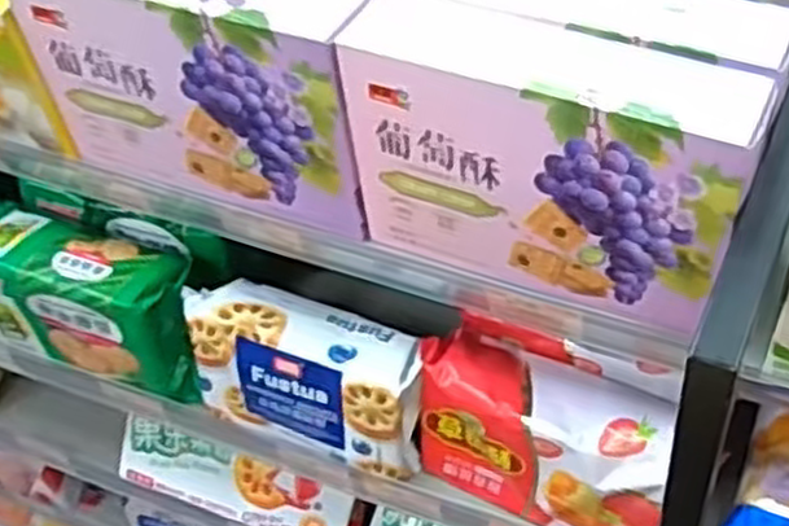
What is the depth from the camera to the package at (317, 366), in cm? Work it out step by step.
Edges: (184, 315), (419, 404)
Actual span across the line of sight ≈ 16.5 cm
Span in the image = sqrt((419 - 184)^2 + (404 - 315)^2) = 251 px
Focal length ≈ 950 px
Distance = focal length * actual span / span in the image = 950 * 16.5 / 251 = 62.5 cm
